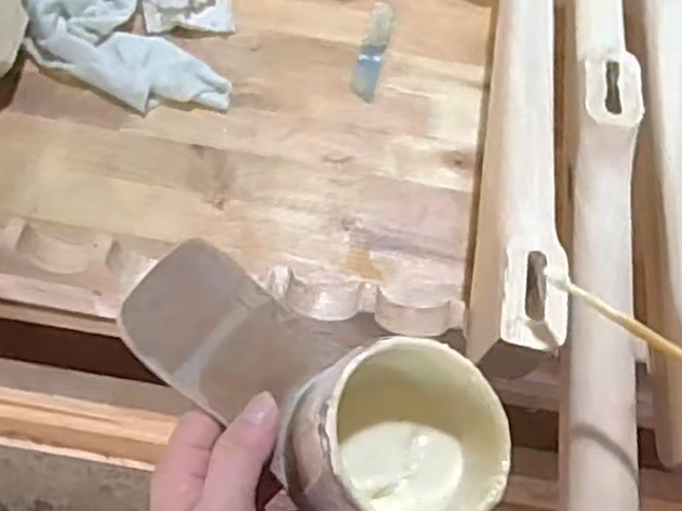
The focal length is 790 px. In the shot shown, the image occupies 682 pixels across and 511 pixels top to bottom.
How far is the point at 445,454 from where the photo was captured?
1.128 ft

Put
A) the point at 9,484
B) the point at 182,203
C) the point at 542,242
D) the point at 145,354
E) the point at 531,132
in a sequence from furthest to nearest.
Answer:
1. the point at 9,484
2. the point at 182,203
3. the point at 531,132
4. the point at 542,242
5. the point at 145,354

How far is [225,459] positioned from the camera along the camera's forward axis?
31.4 centimetres

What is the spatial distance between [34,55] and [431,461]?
411 millimetres

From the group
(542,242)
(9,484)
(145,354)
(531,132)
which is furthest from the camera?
(9,484)

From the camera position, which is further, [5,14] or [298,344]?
[5,14]

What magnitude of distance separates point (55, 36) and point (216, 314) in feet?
0.995

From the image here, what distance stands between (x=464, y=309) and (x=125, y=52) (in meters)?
0.307

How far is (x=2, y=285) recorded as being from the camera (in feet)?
1.533

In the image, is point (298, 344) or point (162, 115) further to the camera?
point (162, 115)

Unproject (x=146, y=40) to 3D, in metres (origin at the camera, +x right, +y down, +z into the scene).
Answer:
(-0.141, -0.155, 0.560)

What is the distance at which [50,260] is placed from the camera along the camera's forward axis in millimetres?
439

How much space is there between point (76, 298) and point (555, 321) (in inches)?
11.29

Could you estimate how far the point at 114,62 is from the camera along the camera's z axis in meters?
0.547

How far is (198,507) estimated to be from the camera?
0.308 metres

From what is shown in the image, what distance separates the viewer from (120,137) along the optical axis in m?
0.533

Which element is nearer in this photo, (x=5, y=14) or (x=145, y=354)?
(x=145, y=354)

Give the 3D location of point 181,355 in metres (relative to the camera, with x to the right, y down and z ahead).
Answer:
(-0.069, 0.043, 0.340)

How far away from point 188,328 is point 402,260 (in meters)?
0.188

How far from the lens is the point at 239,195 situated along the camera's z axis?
0.516 metres

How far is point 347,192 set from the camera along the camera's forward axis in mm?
523

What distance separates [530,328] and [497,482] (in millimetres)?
83

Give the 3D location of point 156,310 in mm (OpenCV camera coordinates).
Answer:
(-81, 24, 344)
